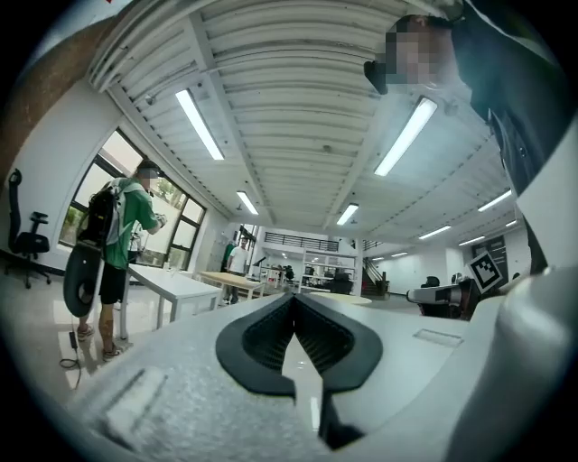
Which is closer to where the photo was taken from, the spot at (220, 198) or the spot at (178, 211)?
Answer:
the spot at (178, 211)
Between the spot at (212, 177) and the spot at (213, 147), which is at greater depth?
Answer:
the spot at (212, 177)
If I'm looking through this camera, how far away is the spot at (187, 169)?
Answer:
2.82 m
Identify the one closer to the camera: the spot at (363, 180) or the spot at (293, 139).
Answer:
the spot at (293, 139)
